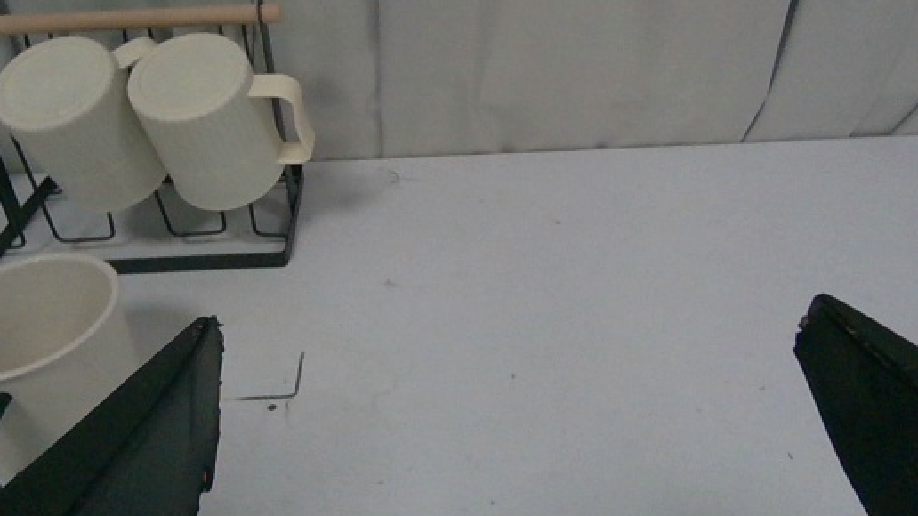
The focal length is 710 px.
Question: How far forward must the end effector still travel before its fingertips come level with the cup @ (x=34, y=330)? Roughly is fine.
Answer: about 0.23 m

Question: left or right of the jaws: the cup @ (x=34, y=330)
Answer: left

